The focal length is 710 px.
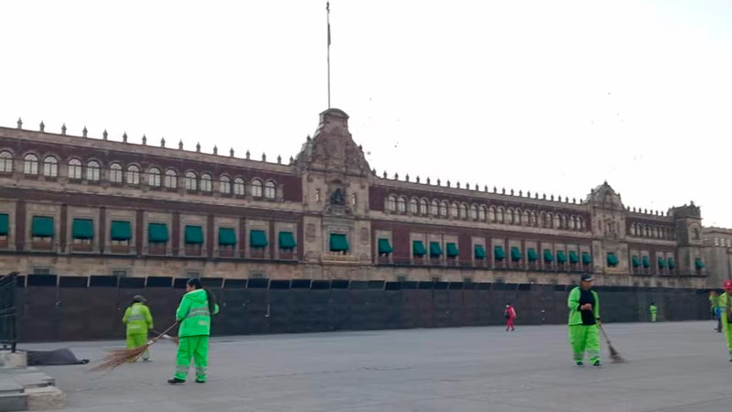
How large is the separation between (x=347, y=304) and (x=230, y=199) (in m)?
15.6

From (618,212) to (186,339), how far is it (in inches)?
2663

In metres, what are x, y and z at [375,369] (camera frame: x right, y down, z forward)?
(0.17, 2.87, 12.53)

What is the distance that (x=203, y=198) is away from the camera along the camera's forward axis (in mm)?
46375

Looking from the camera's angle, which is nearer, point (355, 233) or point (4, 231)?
point (4, 231)

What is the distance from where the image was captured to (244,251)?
47.8 metres

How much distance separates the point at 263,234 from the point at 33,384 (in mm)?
39708

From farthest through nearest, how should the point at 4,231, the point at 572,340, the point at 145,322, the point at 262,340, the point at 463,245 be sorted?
the point at 463,245, the point at 4,231, the point at 262,340, the point at 145,322, the point at 572,340

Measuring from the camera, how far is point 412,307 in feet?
123

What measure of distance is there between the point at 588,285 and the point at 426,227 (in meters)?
43.6

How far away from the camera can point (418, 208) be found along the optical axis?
56938 millimetres

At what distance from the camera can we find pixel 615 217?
71.8 m

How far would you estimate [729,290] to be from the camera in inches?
537

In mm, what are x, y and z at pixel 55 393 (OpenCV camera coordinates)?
(-3509, 2114, 8062)

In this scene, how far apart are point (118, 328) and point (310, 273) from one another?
2118cm

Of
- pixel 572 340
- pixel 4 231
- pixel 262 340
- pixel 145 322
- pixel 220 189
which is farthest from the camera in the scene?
pixel 220 189

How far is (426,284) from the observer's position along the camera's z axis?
1544 inches

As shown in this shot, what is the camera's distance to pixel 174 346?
2286 cm

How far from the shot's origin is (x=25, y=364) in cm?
1217

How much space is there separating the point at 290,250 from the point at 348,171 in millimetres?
7613

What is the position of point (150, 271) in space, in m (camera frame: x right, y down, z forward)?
(-13.14, 3.99, 43.53)

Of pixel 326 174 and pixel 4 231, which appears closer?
pixel 4 231
